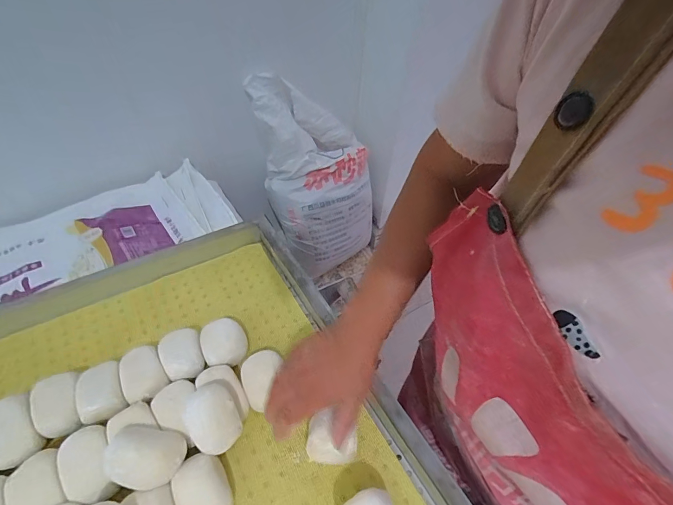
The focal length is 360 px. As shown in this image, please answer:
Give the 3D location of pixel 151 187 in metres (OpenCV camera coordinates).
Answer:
(-0.597, -0.211, 1.159)

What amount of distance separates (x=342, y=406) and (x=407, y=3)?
1.088 metres

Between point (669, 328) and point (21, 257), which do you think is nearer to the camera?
point (669, 328)

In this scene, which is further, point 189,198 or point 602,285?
point 189,198

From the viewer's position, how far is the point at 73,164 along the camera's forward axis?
1055 mm

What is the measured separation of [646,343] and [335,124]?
1.290 metres

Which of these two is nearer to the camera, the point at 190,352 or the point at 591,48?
the point at 591,48

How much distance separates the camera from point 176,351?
1.580 feet

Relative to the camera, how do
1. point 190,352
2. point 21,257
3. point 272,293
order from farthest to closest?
point 21,257 > point 272,293 > point 190,352

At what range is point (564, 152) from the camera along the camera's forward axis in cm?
19.9

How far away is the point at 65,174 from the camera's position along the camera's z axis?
3.504 feet

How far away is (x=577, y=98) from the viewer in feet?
0.629

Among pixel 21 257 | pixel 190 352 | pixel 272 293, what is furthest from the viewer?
pixel 21 257

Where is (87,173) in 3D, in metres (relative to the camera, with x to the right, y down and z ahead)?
(-0.768, -0.242, 1.104)

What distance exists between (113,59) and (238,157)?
1.952ft

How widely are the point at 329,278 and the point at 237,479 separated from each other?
114.1 cm

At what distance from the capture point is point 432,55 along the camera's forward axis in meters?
1.225

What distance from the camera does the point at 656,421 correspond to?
0.174 metres

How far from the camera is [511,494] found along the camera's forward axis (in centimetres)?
31.2

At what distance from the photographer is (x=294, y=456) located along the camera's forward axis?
17.28 inches

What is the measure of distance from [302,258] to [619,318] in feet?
4.465

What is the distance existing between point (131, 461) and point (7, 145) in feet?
3.108

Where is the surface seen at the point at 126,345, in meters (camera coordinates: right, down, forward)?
(-0.314, 0.139, 0.537)
